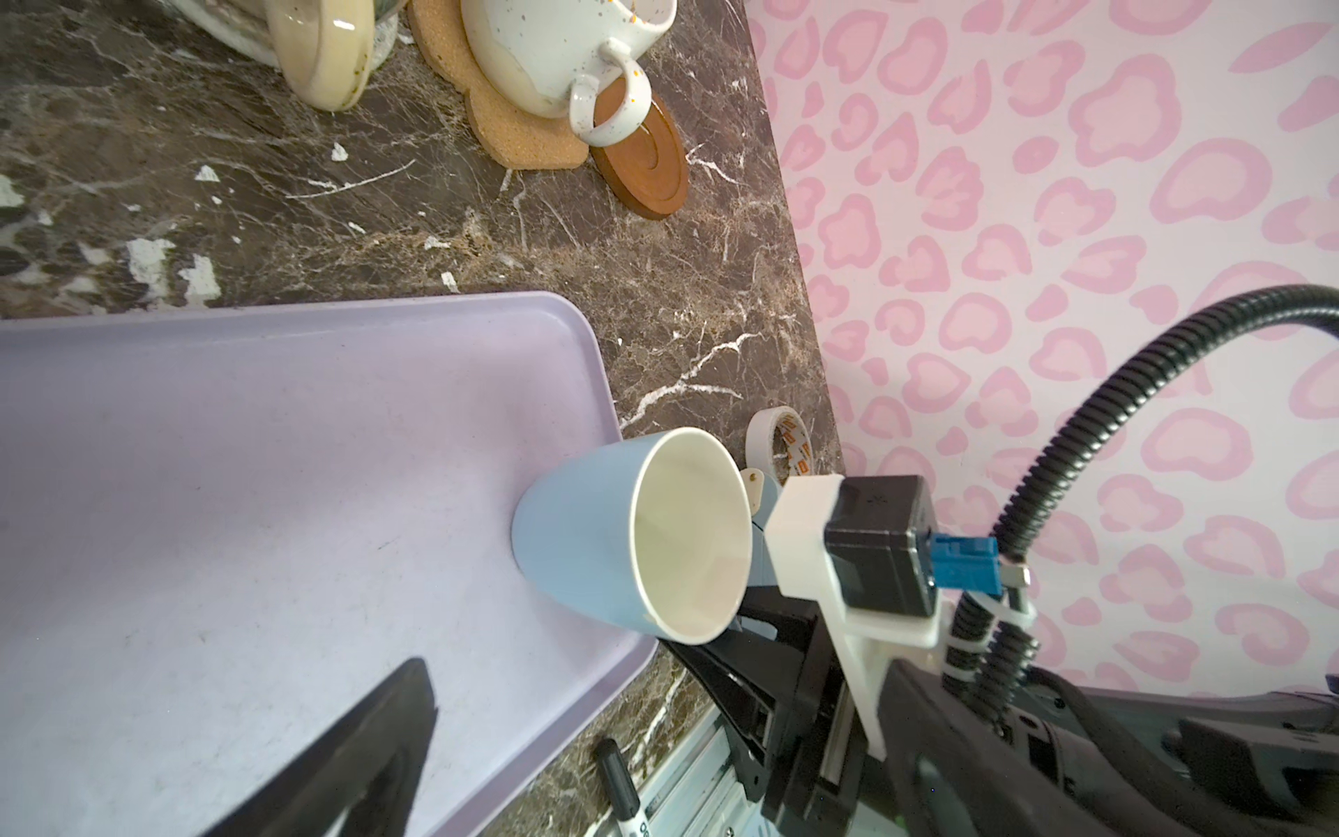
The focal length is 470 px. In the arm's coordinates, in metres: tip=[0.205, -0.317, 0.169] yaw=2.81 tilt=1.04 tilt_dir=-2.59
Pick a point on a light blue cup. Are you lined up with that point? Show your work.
Light blue cup: pixel (630, 527)
Going straight down, the gripper lands at: (369, 620)
Gap right in the image ≈ 0.051 m
Gap up in the image ≈ 0.033 m
Image right, in the arm's axes = (cos(yaw), sin(yaw)) = (cos(2.81), sin(2.81)) = (-0.946, 0.326)
Image up, in the arm's axes = (-sin(yaw), cos(yaw)) = (-0.326, -0.946)
Move = gap right * image right + gap up * image up = 0.051 * (-0.946, 0.326) + 0.033 * (-0.326, -0.946) = (-0.059, -0.015) m
Goal = tip + move = (0.205, -0.317) + (-0.059, -0.015) = (0.146, -0.332) m
Length of the move = sqrt((-0.059)^2 + (-0.015)^2) = 0.061 m
Lined up (within 0.02 m)? 0.061 >= 0.02, so no
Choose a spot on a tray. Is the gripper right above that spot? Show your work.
Tray: pixel (267, 475)
Going straight down, the gripper lands at: (369, 620)
Gap right in the image ≈ -0.044 m
Gap up in the image ≈ 0.053 m
Image right, in the arm's axes = (cos(yaw), sin(yaw)) = (cos(2.81), sin(2.81)) = (-0.946, 0.326)
Image up, in the arm's axes = (-sin(yaw), cos(yaw)) = (-0.326, -0.946)
Move = gap right * image right + gap up * image up = -0.044 * (-0.946, 0.326) + 0.053 * (-0.326, -0.946) = (0.024, -0.064) m
Goal = tip + move = (0.205, -0.317) + (0.024, -0.064) = (0.229, -0.381) m
Length of the move = sqrt(0.024^2 + (-0.064)^2) = 0.068 m
Lined up (within 0.02 m)? 0.068 >= 0.02, so no
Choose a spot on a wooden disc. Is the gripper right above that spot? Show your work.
Wooden disc: pixel (644, 164)
Going straight down, the gripper lands at: (369, 620)
Gap right in the image ≈ 0.148 m
Gap up in the image ≈ 0.303 m
Image right, in the arm's axes = (cos(yaw), sin(yaw)) = (cos(2.81), sin(2.81)) = (-0.946, 0.326)
Image up, in the arm's axes = (-sin(yaw), cos(yaw)) = (-0.326, -0.946)
Move = gap right * image right + gap up * image up = 0.148 * (-0.946, 0.326) + 0.303 * (-0.326, -0.946) = (-0.239, -0.238) m
Goal = tip + move = (0.205, -0.317) + (-0.239, -0.238) = (-0.034, -0.555) m
Length of the move = sqrt((-0.239)^2 + (-0.238)^2) = 0.337 m
Lined up (within 0.02 m)? 0.337 >= 0.02, so no
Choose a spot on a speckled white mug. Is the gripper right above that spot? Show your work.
Speckled white mug: pixel (551, 50)
Going straight down, the gripper lands at: (369, 620)
Gap right in the image ≈ 0.028 m
Gap up in the image ≈ 0.261 m
Image right, in the arm's axes = (cos(yaw), sin(yaw)) = (cos(2.81), sin(2.81)) = (-0.946, 0.326)
Image up, in the arm's axes = (-sin(yaw), cos(yaw)) = (-0.326, -0.946)
Move = gap right * image right + gap up * image up = 0.028 * (-0.946, 0.326) + 0.261 * (-0.326, -0.946) = (-0.112, -0.238) m
Goal = tip + move = (0.205, -0.317) + (-0.112, -0.238) = (0.093, -0.555) m
Length of the move = sqrt((-0.112)^2 + (-0.238)^2) = 0.263 m
Lined up (within 0.02 m)? 0.263 >= 0.02, so no
